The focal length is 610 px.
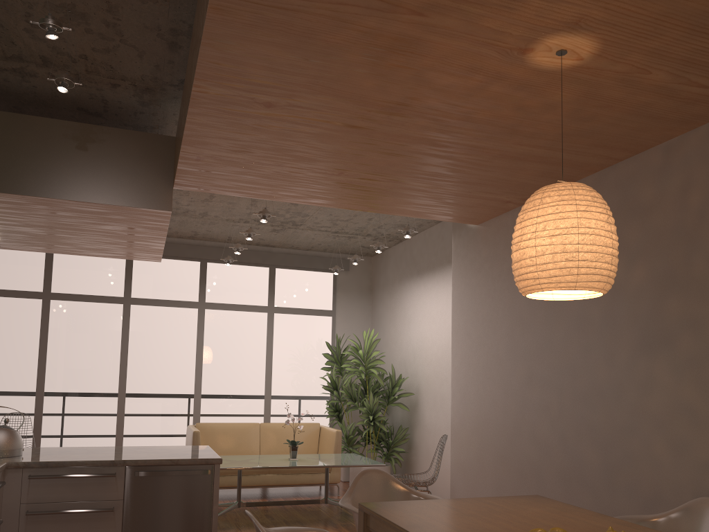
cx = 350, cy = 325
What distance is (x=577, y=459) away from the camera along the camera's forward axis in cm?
403

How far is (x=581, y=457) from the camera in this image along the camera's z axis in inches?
157

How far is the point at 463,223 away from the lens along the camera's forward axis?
534 centimetres

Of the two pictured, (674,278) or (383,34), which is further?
(674,278)

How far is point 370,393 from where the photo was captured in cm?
786

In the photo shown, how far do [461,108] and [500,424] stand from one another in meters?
2.67

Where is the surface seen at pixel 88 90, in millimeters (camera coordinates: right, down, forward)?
(-1844, -1660, 4318)

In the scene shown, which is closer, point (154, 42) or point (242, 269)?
point (154, 42)

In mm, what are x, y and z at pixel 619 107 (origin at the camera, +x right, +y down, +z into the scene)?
(1351, -1091, 3063)

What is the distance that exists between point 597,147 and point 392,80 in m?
1.46

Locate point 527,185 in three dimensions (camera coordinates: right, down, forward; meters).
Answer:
(1.25, -0.98, 4.30)

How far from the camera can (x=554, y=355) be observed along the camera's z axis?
430cm

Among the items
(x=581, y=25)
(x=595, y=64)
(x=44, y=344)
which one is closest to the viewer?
(x=581, y=25)

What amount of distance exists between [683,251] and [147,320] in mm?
7079

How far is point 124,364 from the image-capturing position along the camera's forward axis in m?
8.47

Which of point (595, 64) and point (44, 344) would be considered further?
point (44, 344)

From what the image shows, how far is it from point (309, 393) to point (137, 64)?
607 centimetres

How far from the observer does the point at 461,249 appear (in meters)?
5.64

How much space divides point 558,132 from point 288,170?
5.66 ft

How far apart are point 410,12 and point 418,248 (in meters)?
5.93

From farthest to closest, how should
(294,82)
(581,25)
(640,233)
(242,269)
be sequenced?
(242,269)
(640,233)
(294,82)
(581,25)

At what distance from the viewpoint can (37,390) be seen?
8.09 m

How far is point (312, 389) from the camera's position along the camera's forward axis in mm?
9329
